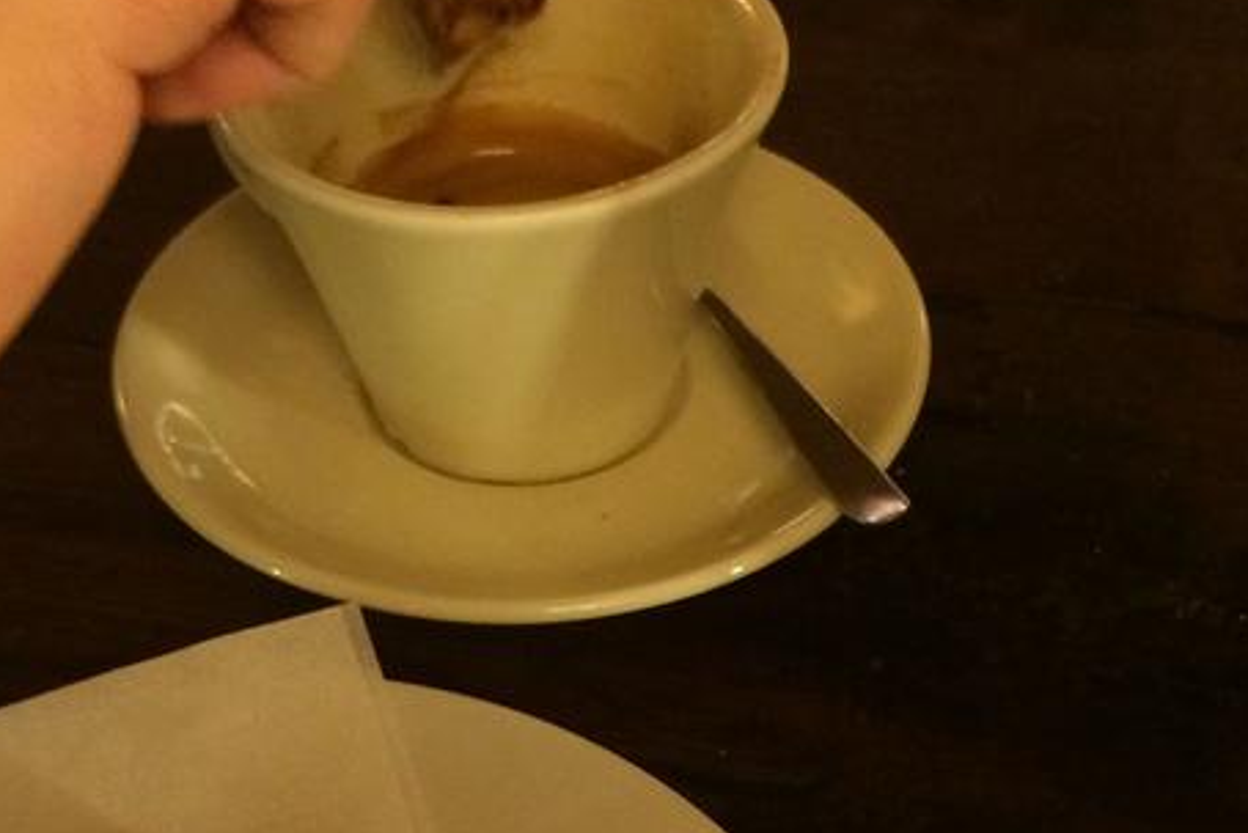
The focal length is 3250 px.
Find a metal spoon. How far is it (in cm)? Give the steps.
Position in the image: (812, 427)
Edge pixels: (702, 292), (889, 523)
Size in pixels = sqrt((889 - 702)^2 + (523 - 292)^2) = 297 px
Physical size ≈ 4.6 cm
Depth = focal length * physical size / size in pixels = 3250 * 4.6 / 297 = 50.3 cm
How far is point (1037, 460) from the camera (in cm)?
52.1
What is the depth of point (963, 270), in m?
0.56
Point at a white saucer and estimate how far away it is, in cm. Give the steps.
Position in the image: (507, 542)
Edge pixels: (130, 449), (916, 397)
Size in pixels = sqrt((916 - 130)^2 + (449 - 397)^2) = 788 px
Physical size ≈ 12.6 cm
Depth = focal length * physical size / size in pixels = 3250 * 12.6 / 788 = 52.0 cm
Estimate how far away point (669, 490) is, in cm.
51.4
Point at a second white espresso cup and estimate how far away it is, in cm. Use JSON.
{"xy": [551, 268], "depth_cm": 47.8}
